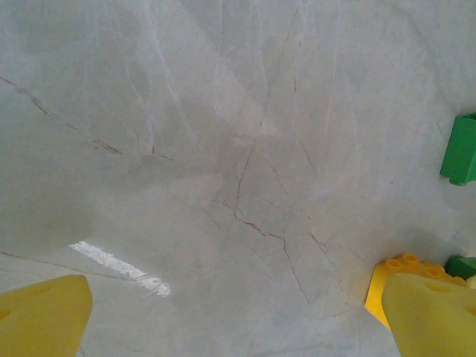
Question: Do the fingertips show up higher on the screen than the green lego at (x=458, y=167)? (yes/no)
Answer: no

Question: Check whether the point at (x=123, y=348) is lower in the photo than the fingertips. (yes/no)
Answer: yes

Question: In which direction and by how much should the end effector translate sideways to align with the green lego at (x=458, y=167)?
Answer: right by 0.137 meters

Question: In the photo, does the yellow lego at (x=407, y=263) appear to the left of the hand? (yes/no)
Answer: no

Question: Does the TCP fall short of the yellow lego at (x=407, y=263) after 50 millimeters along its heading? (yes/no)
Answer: yes

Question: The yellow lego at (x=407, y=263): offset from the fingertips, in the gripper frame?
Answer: right by 0.120 meters, down by 0.068 meters, forward by 0.086 meters

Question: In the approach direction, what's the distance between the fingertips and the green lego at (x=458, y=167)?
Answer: 0.093 meters

